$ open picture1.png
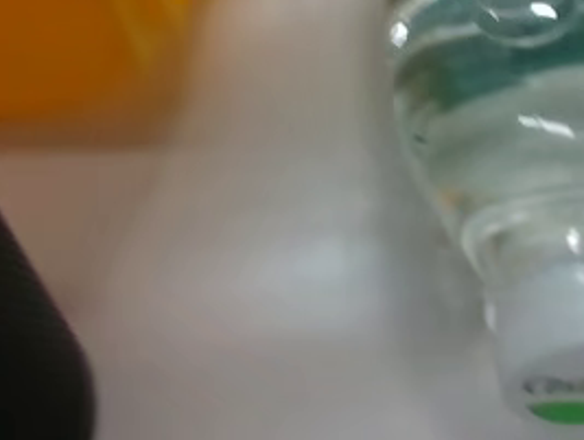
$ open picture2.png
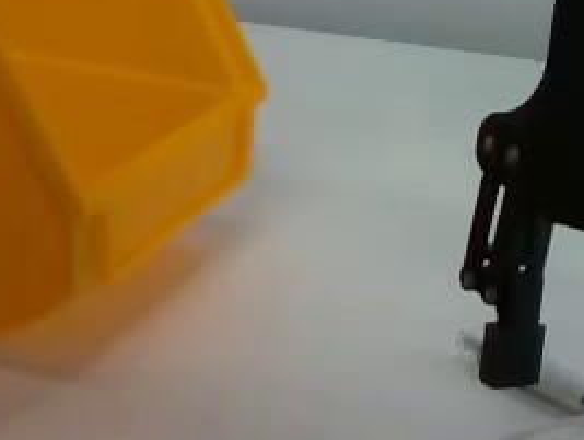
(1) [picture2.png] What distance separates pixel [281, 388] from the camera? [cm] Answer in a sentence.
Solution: Seen from the camera, pixel [281, 388] lies at a depth of 43.1 cm.
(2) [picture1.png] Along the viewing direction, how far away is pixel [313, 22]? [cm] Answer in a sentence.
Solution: The distance from the camera to pixel [313, 22] is 35.3 cm.
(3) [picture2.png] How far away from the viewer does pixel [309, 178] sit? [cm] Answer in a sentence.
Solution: Looking through the camera, pixel [309, 178] is about 60.0 cm away.
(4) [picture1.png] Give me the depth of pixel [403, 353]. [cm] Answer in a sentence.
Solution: Looking through the camera, pixel [403, 353] is about 28.5 cm away.
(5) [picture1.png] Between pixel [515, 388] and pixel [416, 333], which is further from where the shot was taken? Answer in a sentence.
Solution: Looking at pixel [416, 333] and pixel [515, 388], the one further back is pixel [416, 333].
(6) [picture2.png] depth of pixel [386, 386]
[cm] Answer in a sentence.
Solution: The camera is separated from pixel [386, 386] by 43.5 cm.
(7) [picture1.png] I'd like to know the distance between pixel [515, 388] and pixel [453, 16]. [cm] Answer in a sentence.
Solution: The vector from pixel [515, 388] to pixel [453, 16] has a length of 8.0 cm.
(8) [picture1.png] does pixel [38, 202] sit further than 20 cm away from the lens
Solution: Yes
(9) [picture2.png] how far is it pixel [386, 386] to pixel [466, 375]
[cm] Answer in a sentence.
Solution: The straight-line distance between pixel [386, 386] and pixel [466, 375] is 2.8 cm.
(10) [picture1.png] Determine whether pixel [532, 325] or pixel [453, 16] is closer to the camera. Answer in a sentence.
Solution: Comparing how far pixel [532, 325] and pixel [453, 16] are from the camera, the nearer is pixel [532, 325].
